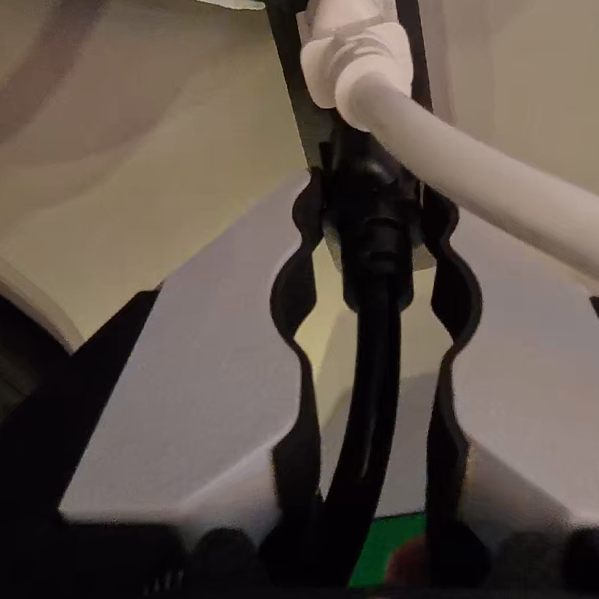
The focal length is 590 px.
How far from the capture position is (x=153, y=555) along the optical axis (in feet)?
0.215

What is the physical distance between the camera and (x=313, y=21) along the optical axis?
122 millimetres

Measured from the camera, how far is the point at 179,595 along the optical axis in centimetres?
5.8

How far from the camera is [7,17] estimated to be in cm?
17.0
